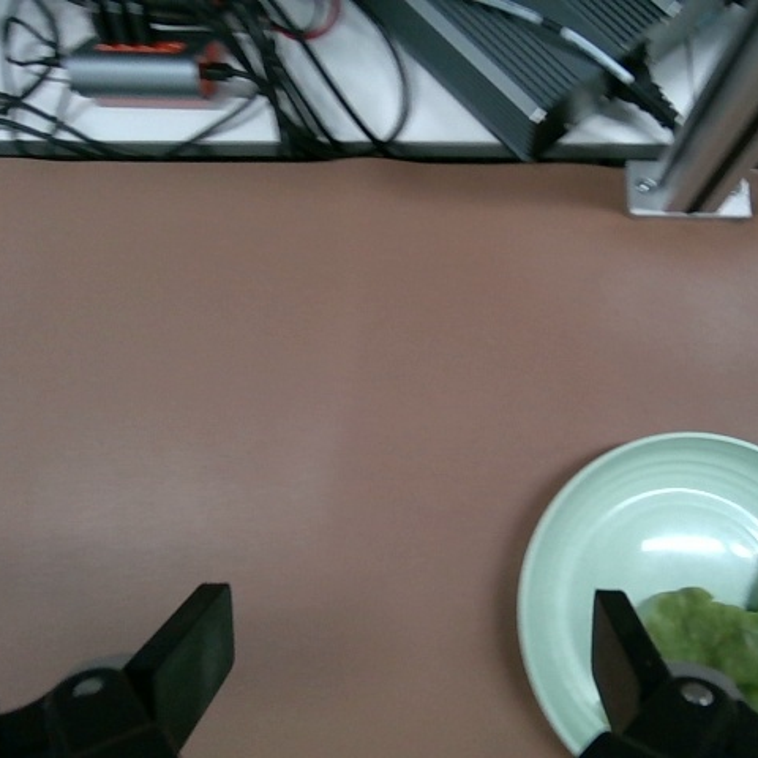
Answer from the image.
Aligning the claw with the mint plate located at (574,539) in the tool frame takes 8.0 cm right and 4.2 cm down.
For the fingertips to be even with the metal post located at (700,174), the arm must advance 21.6 cm.
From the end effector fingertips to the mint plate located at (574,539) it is 20.5 cm.
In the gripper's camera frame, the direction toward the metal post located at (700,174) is up.
